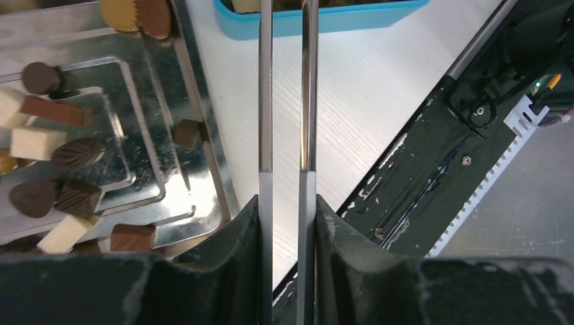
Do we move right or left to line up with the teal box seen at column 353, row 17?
Right.
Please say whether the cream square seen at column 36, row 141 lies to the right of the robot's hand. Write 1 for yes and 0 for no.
0
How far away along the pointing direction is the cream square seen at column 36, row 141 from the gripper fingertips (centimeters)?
Around 8.1 cm.
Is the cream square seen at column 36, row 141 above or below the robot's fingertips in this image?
Above.
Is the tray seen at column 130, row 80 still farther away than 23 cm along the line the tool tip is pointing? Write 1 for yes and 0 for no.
0
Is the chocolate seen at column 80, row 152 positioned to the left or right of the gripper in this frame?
Left.
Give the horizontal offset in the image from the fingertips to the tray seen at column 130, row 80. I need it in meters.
0.138 m left.
